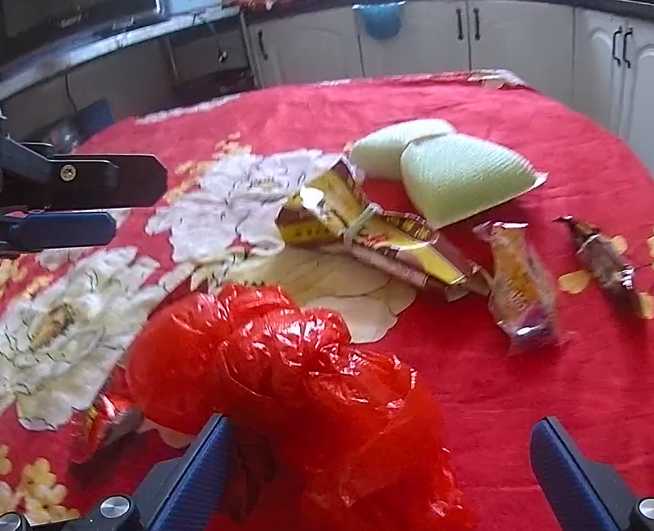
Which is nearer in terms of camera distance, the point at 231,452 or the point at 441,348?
the point at 231,452

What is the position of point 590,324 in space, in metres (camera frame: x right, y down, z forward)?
(0.122, 0.025, 0.166)

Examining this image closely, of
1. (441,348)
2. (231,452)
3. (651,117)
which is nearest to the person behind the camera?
(231,452)

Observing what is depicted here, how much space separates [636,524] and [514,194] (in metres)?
0.208

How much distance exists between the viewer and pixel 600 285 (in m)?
0.180

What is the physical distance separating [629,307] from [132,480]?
239mm

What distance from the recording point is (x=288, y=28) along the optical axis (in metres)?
1.467

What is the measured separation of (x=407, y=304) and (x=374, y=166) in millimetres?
134

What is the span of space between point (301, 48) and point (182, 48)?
1.740 feet

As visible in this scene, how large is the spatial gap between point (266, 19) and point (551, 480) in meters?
1.738

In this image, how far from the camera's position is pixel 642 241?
196 mm

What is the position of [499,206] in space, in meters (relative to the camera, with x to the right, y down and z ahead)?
(0.110, -0.040, 0.253)

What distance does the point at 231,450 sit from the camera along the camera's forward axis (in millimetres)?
111

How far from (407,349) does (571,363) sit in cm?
7.3

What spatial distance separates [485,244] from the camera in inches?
8.69

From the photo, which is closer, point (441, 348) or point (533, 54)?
point (441, 348)

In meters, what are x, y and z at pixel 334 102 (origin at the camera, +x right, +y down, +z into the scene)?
(0.005, -0.213, 0.521)

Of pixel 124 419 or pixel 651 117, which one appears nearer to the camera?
pixel 124 419

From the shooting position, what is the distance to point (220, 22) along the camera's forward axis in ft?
4.735

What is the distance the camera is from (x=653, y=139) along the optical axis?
2.639ft

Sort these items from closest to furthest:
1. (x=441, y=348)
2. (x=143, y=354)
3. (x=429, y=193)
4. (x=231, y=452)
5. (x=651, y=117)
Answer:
(x=231, y=452) < (x=143, y=354) < (x=441, y=348) < (x=429, y=193) < (x=651, y=117)

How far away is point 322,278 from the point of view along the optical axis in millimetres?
225

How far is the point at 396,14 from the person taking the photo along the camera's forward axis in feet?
4.313
